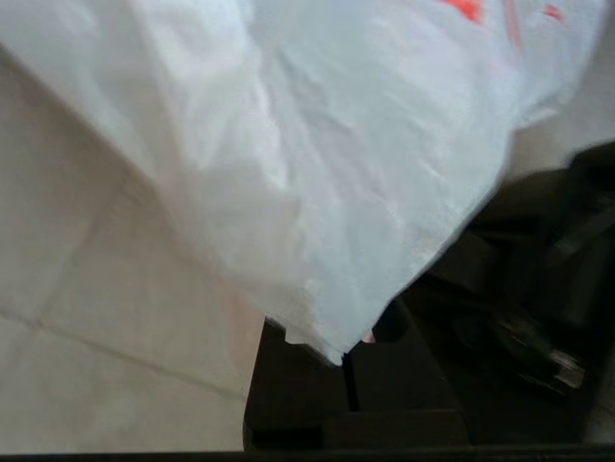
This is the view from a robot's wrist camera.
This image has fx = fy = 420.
which nearer pixel [98, 235] vs pixel [205, 294]	Pixel [98, 235].
foreground pick, pixel [134, 225] vs pixel [529, 139]	Pixel [134, 225].
straight-line distance pixel [529, 139] to pixel [98, 235]	63.6 cm.
depth of pixel [15, 205]	27.2 cm.
depth reading for pixel [58, 337]	29.3 cm.
measured distance pixel [58, 337] to pixel [15, 205]	9.9 cm.
